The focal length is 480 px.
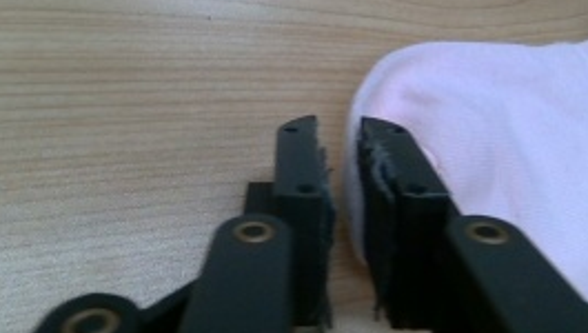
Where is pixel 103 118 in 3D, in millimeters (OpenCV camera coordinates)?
(-43, -11, 108)

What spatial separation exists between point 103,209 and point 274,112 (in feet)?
0.153

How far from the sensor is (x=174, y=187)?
10.5 centimetres

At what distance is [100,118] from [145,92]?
0.040ft

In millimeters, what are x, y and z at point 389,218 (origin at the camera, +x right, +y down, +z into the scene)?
(15, 8, 79)

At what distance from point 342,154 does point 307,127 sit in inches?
0.56

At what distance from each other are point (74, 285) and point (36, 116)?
0.038m

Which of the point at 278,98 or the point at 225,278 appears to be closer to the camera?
the point at 225,278

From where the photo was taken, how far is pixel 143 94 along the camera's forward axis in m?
0.113

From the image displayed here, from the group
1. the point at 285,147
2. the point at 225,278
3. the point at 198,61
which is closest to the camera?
the point at 225,278

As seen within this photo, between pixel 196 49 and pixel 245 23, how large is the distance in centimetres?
1.7

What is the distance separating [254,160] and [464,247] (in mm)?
58

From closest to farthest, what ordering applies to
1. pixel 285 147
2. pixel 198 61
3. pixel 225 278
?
pixel 225 278 → pixel 285 147 → pixel 198 61

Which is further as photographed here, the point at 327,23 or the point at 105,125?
the point at 327,23

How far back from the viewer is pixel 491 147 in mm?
116

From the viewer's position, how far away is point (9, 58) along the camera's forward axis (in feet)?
0.355

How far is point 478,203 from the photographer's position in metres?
0.106

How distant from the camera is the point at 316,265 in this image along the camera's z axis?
76 millimetres

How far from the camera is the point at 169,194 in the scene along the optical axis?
0.342 ft

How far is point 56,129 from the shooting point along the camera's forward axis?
104 mm

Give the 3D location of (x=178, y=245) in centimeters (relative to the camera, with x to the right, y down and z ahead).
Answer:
(-2.4, 1.6, 10.0)

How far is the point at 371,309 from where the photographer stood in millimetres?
105

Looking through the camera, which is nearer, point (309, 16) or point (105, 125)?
point (105, 125)
